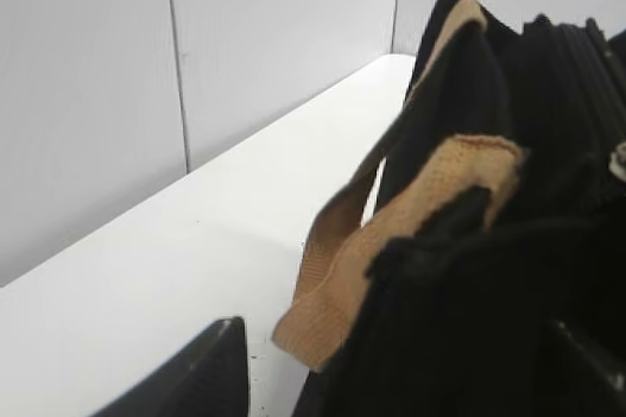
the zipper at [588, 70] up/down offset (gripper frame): Up 2.0 in.
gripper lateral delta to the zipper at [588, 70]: Right 2.0 in.
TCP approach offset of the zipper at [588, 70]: 2.0 in.
